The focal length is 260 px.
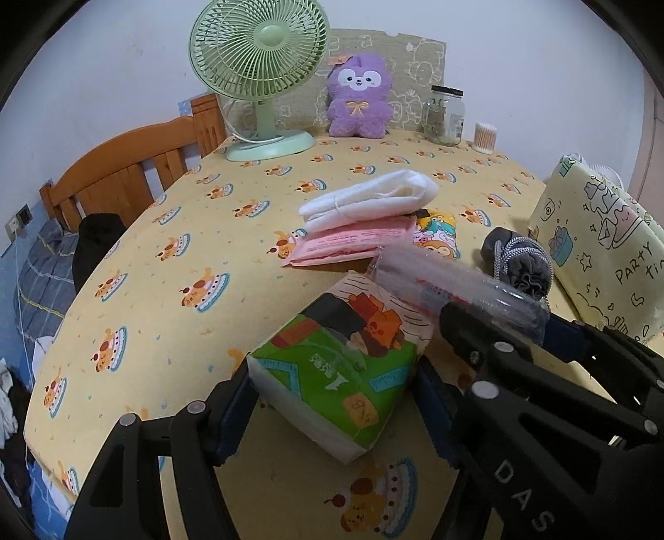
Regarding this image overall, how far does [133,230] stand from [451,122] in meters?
0.612

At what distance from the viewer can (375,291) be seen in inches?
4.86

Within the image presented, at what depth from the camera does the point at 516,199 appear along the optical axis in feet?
0.919

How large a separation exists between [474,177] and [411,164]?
0.327ft

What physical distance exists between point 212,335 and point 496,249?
196 mm

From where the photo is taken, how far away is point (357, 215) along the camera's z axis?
151 millimetres

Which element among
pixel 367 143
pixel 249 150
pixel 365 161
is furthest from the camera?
pixel 367 143

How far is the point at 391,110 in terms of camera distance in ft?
1.450

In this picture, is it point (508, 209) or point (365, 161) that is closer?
point (508, 209)

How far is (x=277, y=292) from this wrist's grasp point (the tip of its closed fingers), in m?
0.060

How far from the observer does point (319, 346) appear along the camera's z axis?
9.4cm

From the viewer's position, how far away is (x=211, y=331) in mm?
142

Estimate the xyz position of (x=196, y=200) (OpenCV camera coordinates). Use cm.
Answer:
(-17.6, -11.5, 27.6)

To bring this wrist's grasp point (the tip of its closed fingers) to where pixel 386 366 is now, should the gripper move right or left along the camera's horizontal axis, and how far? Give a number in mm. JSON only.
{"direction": "right", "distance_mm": 21}

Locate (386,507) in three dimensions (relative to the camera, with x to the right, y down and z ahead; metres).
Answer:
(0.021, 0.089, 0.076)

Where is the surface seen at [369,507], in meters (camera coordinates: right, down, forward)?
(0.014, 0.089, 0.076)

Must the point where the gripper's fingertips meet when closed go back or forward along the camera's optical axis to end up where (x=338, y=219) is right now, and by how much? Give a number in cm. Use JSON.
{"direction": "forward", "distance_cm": 2.6}

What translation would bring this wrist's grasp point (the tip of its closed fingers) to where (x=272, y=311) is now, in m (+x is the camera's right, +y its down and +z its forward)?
(-0.038, -0.022, 0.022)

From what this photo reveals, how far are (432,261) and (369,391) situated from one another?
7.2 cm

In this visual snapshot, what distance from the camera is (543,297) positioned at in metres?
0.141

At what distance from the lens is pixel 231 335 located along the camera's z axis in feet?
0.460

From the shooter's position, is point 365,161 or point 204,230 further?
point 365,161

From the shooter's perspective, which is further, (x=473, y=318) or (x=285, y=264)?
(x=285, y=264)

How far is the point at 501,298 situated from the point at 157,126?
2.618ft

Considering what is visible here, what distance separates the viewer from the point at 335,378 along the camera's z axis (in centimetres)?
8.8

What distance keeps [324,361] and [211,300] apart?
4.23 inches

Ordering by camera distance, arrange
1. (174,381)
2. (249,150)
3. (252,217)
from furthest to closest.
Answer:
(249,150) → (252,217) → (174,381)
